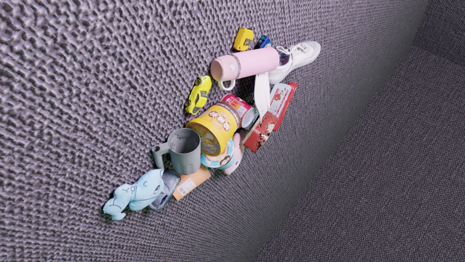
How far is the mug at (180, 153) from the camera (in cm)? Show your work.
Edge pixels: (151, 150), (200, 150)
Physical size: about 13.0 cm
Size in pixels = 200 - 151 = 49 px
Focal length: about 330 px
Distance from the camera = focal length * physical size / size in pixels = 330 * 13.0 / 49 = 87.6 cm
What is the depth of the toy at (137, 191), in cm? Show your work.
Edge pixels: (103, 211), (163, 180)
Physical size: about 17.0 cm
Size in pixels = sqrt((163 - 103)^2 + (211 - 180)^2) = 68 px
Distance from the camera = focal length * physical size / size in pixels = 330 * 17.0 / 68 = 82.5 cm
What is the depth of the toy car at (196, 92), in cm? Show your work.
Edge pixels: (208, 75), (190, 113)
Physical size: about 10.5 cm
Size in pixels = sqrt((208 - 190)^2 + (113 - 75)^2) = 42 px
Distance from the camera = focal length * physical size / size in pixels = 330 * 10.5 / 42 = 82.5 cm
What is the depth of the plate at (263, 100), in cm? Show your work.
Edge pixels: (260, 73), (261, 122)
Physical size: about 14.5 cm
Size in pixels = sqrt((261 - 260)^2 + (122 - 73)^2) = 49 px
Distance from the camera = focal length * physical size / size in pixels = 330 * 14.5 / 49 = 97.7 cm
